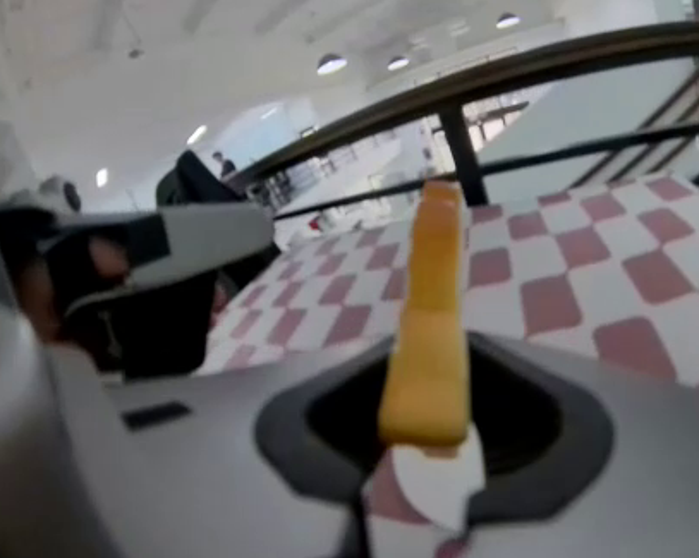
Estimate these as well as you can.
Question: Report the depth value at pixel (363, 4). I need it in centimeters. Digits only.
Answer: 300.2

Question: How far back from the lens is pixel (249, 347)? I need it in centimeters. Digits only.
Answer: 48.7

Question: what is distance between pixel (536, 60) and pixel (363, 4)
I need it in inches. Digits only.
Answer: 201.4

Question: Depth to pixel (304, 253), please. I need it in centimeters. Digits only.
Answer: 72.4

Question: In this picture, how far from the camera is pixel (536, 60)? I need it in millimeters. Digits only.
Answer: 263

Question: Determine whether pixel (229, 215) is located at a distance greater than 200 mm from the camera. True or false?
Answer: False.

